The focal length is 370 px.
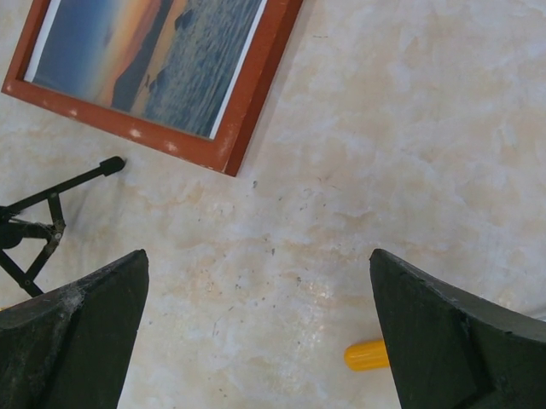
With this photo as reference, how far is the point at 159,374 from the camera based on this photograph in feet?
1.016

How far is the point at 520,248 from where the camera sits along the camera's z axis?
22.3 cm

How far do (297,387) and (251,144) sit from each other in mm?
189

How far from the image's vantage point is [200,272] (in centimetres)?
30.8

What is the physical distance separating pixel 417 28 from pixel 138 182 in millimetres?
268

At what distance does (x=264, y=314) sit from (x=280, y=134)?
5.59 inches

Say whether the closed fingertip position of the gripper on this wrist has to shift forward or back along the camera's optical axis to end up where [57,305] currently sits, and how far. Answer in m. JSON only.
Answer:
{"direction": "back", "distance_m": 0.063}

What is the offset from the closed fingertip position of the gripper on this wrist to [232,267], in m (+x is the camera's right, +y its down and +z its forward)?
(-0.027, 0.030, 0.148)

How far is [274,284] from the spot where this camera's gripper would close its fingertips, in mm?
138

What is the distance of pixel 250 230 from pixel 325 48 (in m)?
0.156

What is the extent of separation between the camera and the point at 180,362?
304 mm

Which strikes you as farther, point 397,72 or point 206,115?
point 206,115

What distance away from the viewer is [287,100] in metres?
0.299

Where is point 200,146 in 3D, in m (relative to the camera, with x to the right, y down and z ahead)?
(-0.060, -0.048, 0.302)

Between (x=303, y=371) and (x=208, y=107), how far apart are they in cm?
22.2

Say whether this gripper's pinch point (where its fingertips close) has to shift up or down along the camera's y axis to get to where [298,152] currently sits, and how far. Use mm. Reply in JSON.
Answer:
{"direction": "up", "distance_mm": 62}

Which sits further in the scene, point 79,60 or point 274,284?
point 79,60

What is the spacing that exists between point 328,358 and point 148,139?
0.233m

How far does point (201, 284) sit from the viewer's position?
0.306 metres

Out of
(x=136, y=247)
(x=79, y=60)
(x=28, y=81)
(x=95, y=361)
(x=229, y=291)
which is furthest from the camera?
(x=28, y=81)

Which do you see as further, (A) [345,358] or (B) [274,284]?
(B) [274,284]

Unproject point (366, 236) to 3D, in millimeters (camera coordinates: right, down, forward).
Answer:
(65, 22, 259)

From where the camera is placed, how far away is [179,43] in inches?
13.29

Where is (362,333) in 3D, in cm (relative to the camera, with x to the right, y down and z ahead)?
(6.1, 8.8, 25.1)

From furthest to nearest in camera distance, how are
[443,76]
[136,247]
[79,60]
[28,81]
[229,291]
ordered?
[28,81], [79,60], [136,247], [229,291], [443,76]

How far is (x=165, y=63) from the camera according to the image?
341mm

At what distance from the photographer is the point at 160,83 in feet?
1.114
